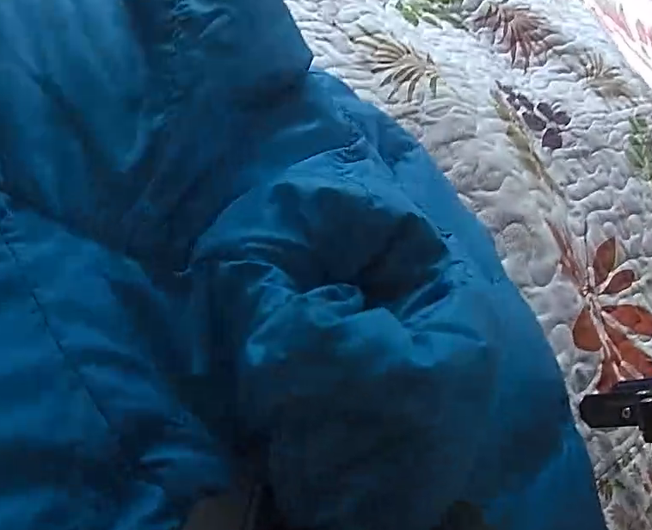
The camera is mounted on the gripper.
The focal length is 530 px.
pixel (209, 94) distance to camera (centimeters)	14.5
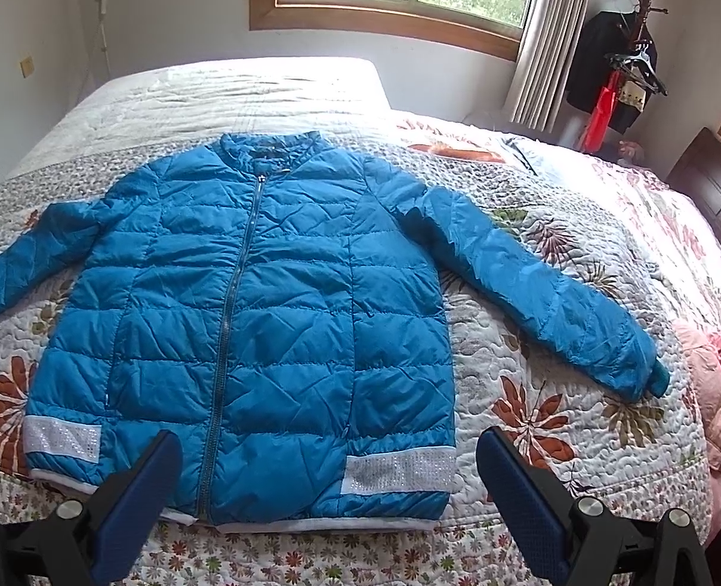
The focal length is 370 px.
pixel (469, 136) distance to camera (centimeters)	143.1
